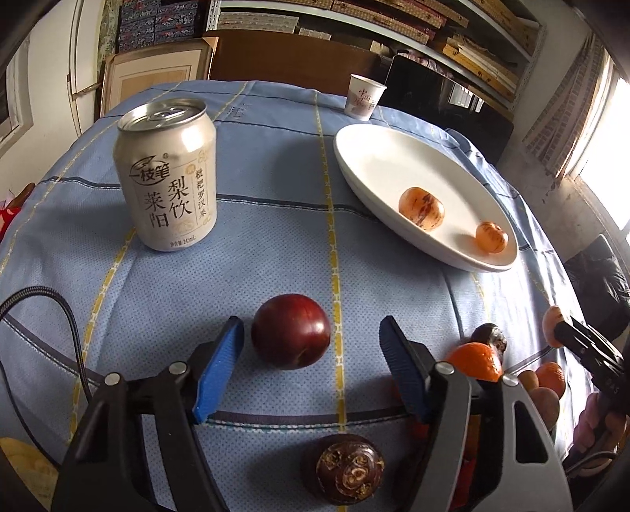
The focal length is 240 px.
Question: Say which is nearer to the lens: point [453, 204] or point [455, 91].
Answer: point [453, 204]

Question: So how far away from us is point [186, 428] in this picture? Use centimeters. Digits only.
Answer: 4.5

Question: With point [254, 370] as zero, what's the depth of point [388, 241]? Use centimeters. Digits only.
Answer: 8.4

